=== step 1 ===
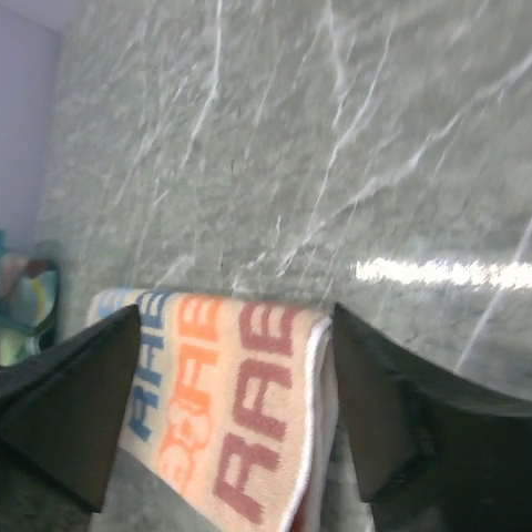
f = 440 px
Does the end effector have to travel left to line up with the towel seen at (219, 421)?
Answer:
yes
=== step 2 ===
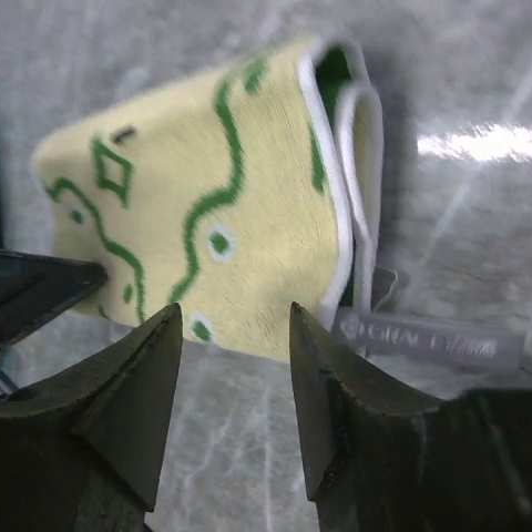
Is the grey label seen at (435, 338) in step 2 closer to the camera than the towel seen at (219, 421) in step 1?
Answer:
yes
